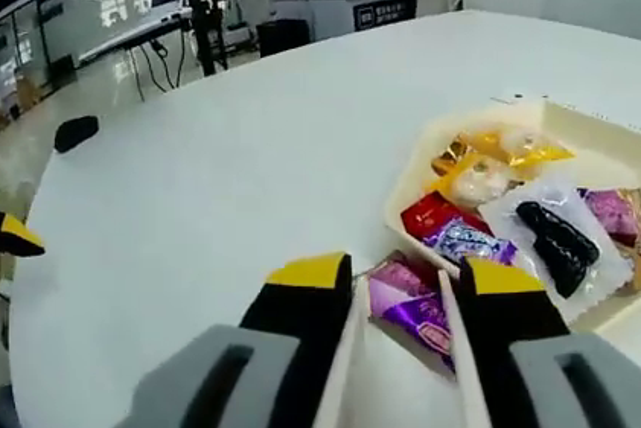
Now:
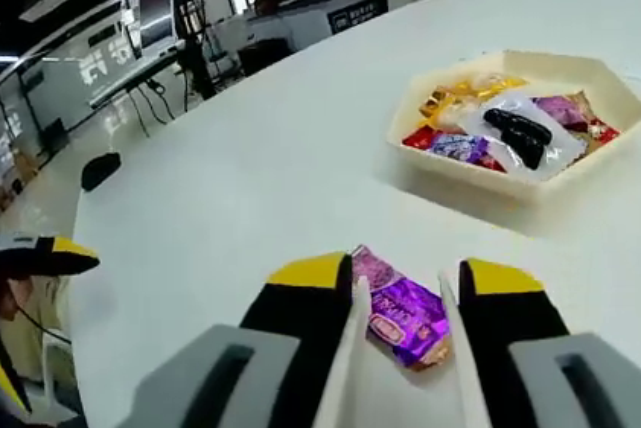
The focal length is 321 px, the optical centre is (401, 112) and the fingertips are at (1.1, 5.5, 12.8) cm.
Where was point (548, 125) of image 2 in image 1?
[596, 238]
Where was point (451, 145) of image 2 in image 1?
[466, 245]
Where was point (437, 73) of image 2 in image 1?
[460, 119]
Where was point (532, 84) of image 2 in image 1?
[576, 158]
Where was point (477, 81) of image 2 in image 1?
[509, 140]
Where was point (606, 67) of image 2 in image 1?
out of view
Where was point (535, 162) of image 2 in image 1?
[570, 289]
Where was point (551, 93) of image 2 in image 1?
[603, 185]
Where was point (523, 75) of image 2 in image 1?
[564, 141]
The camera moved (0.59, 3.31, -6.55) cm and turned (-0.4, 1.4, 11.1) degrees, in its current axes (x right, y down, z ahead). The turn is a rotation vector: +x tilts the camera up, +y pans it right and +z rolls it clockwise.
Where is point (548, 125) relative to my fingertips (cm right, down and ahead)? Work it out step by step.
Match in image 1: (596, 238)
Lens distortion: too large to triangulate
Depth by eye ≈ 19.7 cm
Right of the camera ≈ 9.8 cm
Down from the camera ≈ 0.9 cm
From the fingertips = (right, down, depth) - fingertips = (9.8, 0.9, 19.7) - (1.1, 5.5, 12.8) = (8.7, -4.6, 6.9) cm
Between the fingers? no
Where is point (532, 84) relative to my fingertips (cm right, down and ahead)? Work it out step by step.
Match in image 1: (576, 158)
Lens distortion: too large to triangulate
Depth by eye ≈ 29.8 cm
Right of the camera ≈ 12.9 cm
Down from the camera ≈ -2.8 cm
From the fingertips = (right, down, depth) - fingertips = (12.9, -2.8, 29.8) - (1.1, 5.5, 12.8) = (11.8, -8.3, 17.0) cm
Between the fingers? no
